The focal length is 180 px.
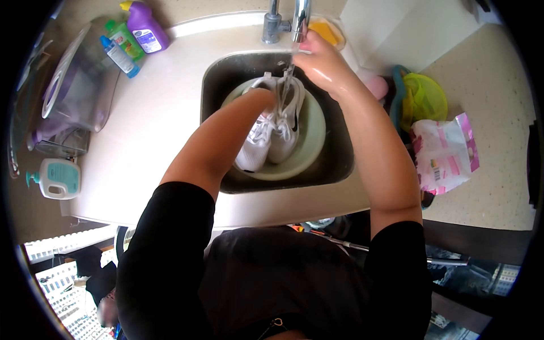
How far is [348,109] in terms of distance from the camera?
19.6 centimetres

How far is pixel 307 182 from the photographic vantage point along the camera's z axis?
1.810 ft

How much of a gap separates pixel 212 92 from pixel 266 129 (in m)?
0.208

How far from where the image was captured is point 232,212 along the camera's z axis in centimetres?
36.4

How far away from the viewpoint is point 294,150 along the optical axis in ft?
1.861

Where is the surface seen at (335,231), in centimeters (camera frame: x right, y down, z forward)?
(39.0, 43.3, 100.6)

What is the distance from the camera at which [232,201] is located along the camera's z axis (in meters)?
0.368

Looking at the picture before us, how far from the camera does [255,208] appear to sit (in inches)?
14.60

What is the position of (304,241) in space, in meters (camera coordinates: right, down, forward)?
(0.046, 0.118, 0.246)

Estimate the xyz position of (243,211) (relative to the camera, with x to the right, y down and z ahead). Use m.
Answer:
(-0.068, 0.103, 0.368)

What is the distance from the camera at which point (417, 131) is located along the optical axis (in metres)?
0.312

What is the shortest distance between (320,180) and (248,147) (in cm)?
26.1

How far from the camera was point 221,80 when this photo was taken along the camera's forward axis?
48.5 cm

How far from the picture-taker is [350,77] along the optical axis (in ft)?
0.573
